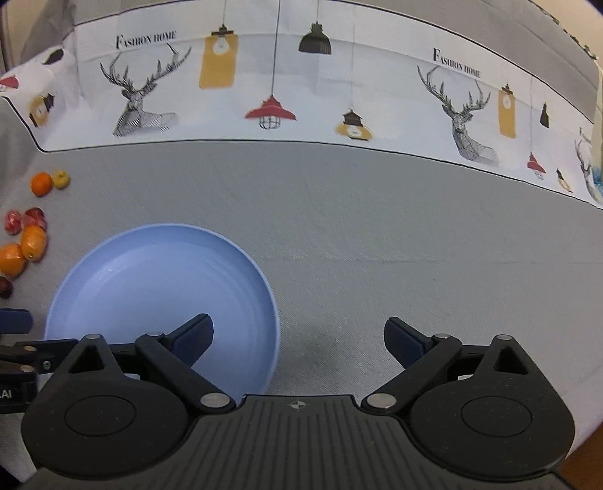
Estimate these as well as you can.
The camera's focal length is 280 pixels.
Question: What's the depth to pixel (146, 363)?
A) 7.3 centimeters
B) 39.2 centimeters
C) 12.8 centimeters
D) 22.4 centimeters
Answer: A

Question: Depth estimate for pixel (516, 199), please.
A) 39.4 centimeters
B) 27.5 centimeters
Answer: A

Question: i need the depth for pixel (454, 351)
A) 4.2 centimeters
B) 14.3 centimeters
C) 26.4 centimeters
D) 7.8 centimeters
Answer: D

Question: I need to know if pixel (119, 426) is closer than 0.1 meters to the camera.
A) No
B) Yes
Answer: B

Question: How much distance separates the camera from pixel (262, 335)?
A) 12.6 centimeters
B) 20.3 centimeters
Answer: B

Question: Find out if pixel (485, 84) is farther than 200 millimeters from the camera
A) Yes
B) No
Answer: A

